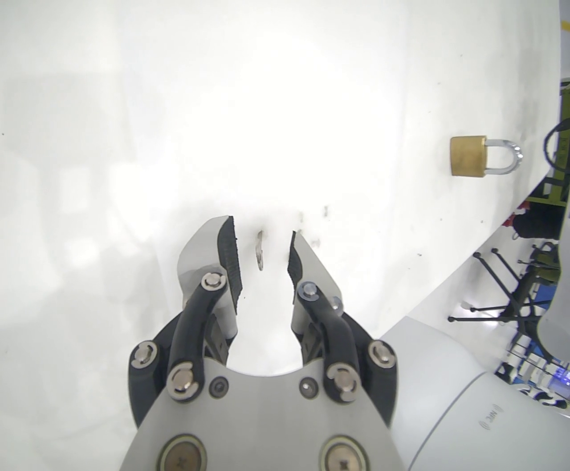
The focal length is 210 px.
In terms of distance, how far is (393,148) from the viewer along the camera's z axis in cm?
19.1

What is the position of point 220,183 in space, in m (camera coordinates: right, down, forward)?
(-0.031, -0.035, 0.134)

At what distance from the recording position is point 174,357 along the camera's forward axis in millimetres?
64

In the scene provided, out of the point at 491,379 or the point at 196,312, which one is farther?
the point at 491,379

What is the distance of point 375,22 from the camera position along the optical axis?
148 millimetres

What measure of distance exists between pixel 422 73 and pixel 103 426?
39.5cm

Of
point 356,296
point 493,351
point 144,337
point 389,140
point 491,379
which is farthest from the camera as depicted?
point 493,351

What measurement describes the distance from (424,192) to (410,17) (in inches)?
6.37

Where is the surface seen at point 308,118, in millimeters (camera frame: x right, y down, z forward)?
(28, -84, 148)

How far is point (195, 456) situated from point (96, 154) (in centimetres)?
13.0

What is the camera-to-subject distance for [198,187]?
129 mm

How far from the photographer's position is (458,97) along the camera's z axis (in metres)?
0.213

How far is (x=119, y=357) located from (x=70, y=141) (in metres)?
0.133

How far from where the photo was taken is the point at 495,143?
195 millimetres

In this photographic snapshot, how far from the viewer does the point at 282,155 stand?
147mm

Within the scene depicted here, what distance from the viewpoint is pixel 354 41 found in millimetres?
146

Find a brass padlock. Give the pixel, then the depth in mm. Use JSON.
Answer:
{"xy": [466, 155], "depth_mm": 218}

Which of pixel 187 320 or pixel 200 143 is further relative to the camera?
pixel 200 143

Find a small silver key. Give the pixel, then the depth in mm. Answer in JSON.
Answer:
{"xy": [260, 258], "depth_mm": 156}
